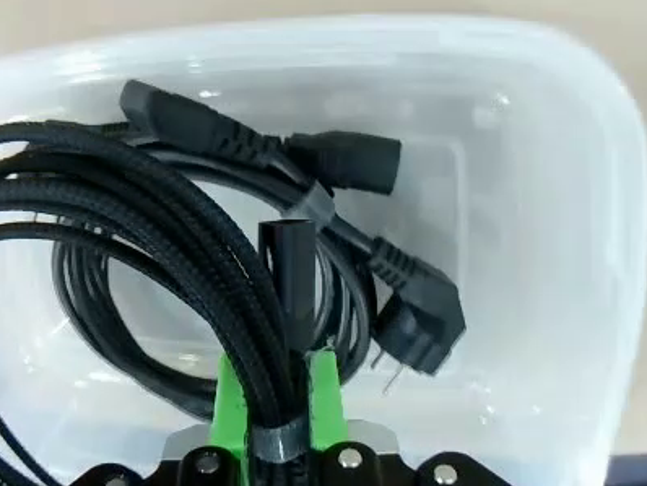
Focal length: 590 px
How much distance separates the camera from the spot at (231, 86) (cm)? 26.2 centimeters from the camera.
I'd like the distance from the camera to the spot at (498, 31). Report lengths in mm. The camera is 142 millimeters from the spot at (498, 31).
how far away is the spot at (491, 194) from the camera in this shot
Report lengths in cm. I'd estimate 25.3 centimeters.
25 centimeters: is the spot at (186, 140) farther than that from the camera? no
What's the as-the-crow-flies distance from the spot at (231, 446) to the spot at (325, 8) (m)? Around 0.198 meters.
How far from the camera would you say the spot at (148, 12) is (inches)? Close to 10.3 inches.
